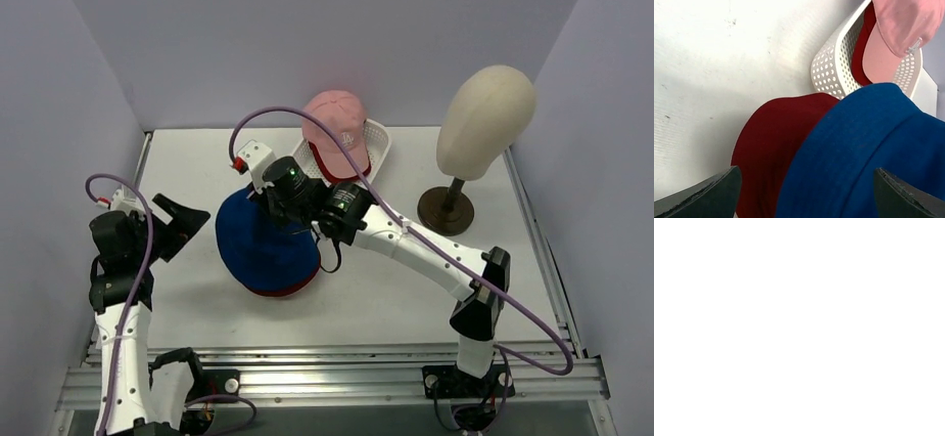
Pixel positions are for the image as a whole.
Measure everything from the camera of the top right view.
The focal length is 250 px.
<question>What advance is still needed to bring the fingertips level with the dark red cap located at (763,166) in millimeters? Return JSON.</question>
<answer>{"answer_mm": 52}</answer>
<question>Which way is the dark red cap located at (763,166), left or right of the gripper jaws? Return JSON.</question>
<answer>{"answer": "left"}</answer>
